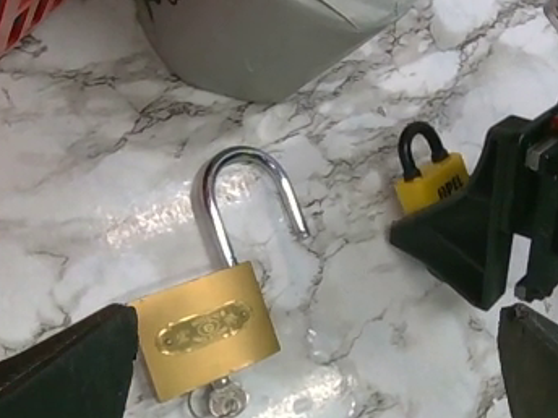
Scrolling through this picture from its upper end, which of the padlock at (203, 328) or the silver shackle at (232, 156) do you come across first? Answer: the silver shackle
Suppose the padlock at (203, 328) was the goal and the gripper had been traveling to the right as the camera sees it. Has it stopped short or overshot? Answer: overshot
